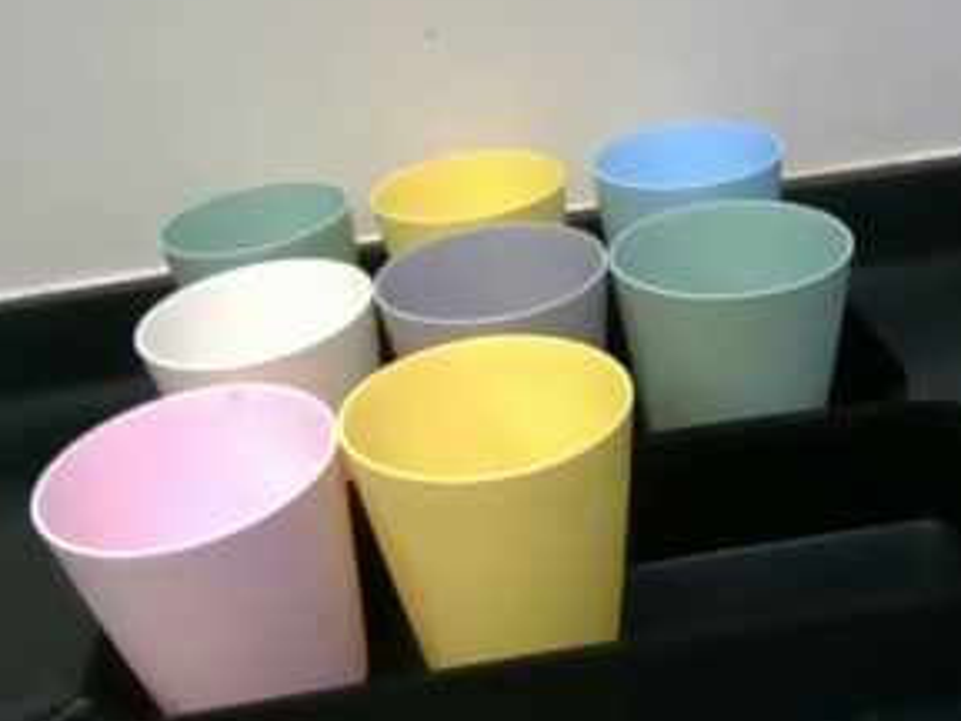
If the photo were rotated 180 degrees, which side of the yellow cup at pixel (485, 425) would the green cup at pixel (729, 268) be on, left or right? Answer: left
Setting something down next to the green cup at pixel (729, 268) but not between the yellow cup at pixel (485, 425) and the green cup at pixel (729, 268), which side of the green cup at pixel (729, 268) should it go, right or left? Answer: right
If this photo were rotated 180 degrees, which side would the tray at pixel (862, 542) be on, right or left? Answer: left
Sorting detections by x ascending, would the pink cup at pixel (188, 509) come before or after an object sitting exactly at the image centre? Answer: before
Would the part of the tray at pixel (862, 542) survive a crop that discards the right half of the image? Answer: no
